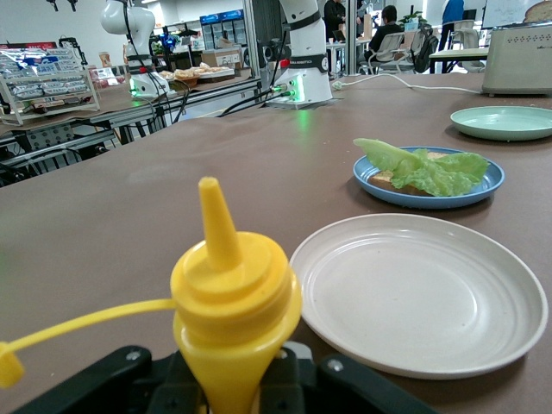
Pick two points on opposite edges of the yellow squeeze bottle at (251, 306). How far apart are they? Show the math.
True span ≈ 4.2 cm
Opposite edges: (171, 283), (297, 320)
Span in the image = √((297 − 171)² + (320 − 283)²) = 131 px
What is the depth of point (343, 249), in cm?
34.4
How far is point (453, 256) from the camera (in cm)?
31.6
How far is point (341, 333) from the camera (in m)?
0.25
